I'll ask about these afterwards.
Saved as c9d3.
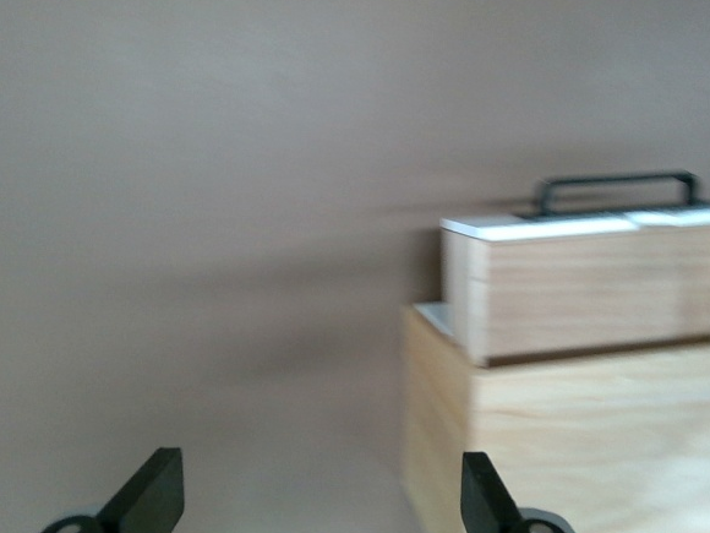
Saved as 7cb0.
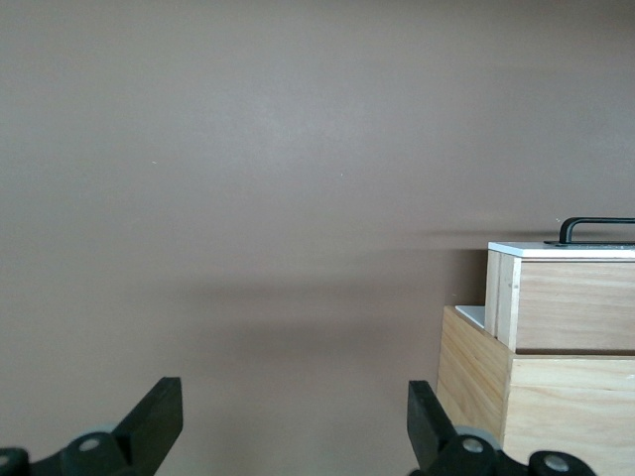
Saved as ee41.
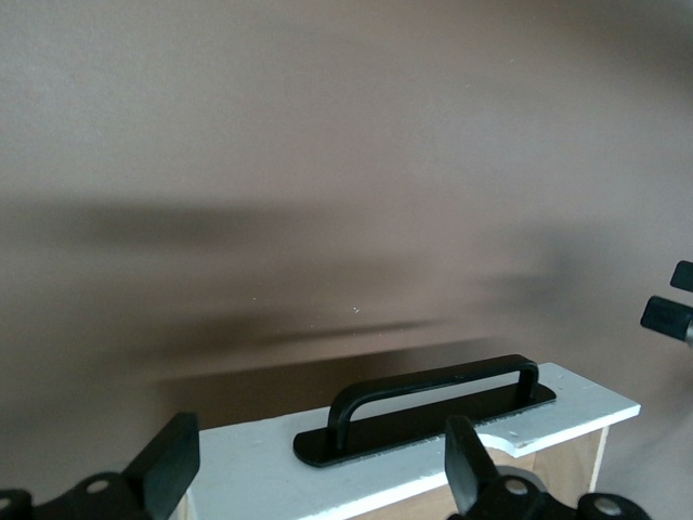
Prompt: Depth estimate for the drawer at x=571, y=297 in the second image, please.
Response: 45.4 centimetres

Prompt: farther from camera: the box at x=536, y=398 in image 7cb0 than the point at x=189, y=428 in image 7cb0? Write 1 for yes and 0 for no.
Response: 0

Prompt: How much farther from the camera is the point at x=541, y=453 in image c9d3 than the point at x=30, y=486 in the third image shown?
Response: 10.8 centimetres

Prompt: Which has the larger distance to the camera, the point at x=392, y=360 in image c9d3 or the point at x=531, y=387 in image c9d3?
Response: the point at x=392, y=360 in image c9d3

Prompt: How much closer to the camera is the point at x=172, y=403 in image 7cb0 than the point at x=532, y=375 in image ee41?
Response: 16.3 centimetres

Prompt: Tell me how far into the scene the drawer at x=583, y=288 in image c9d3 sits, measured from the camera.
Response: 43.3 centimetres

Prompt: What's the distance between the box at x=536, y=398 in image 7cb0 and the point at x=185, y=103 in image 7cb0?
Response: 59.0 centimetres

